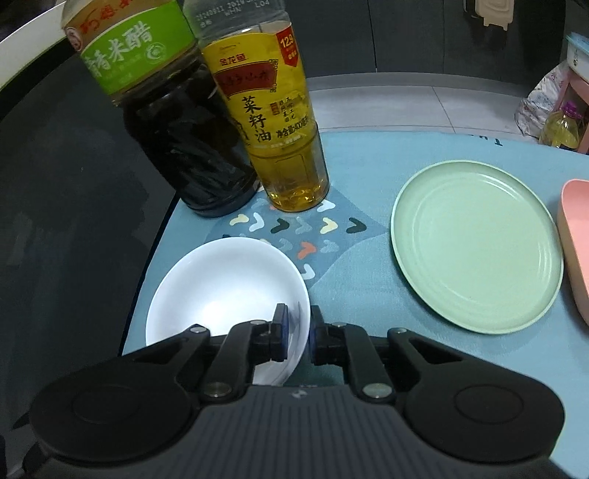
camera range to the green label at <122, 47> ... 9.5 centimetres
the dark bottle at <177, 121> distance from lens ... 15.2 centimetres
far object the surface at <392, 86> vs the empty pale green plate at <475, 247> ... the surface at <392, 86>
the surface at <382, 140> camera depth ... 23.2 centimetres
farther item, the blue mat at <368, 162> vs the surface at <425, 323> ... the blue mat at <368, 162>
which nearer the surface at <290, 202> vs the white bowl at <228, 283> ... the white bowl at <228, 283>
sensor-to-surface at <362, 271> distance ... 17.4 centimetres
Euclidean the green label at <122, 47>–the empty pale green plate at <475, 247> ... 24.9 centimetres
